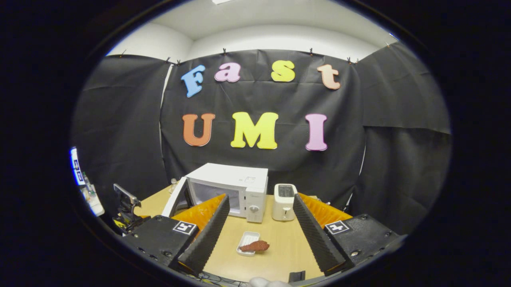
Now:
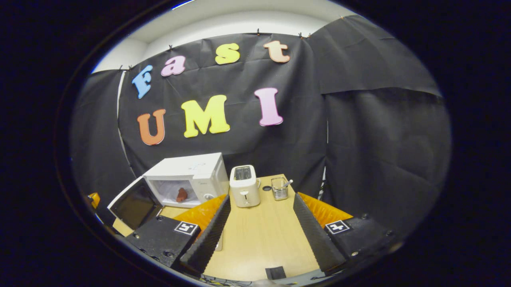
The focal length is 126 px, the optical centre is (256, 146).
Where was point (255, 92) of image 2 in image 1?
[306, 116]
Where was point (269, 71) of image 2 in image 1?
[321, 97]
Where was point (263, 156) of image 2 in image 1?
[301, 177]
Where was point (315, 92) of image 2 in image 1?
[358, 123]
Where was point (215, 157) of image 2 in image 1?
[264, 173]
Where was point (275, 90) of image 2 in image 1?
[324, 117]
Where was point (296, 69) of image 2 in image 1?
[344, 97]
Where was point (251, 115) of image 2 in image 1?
[299, 138]
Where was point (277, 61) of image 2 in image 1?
[329, 87]
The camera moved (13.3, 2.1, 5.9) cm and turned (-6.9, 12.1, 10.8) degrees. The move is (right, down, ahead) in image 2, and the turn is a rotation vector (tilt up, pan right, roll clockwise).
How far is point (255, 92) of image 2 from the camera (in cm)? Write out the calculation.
Same point in image 1: (306, 116)
Lens distortion: too large to triangulate
Depth by eye: about 81.1 cm
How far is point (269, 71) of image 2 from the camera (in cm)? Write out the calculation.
Same point in image 1: (321, 97)
Lens distortion: too large to triangulate
Depth by eye: about 77.9 cm
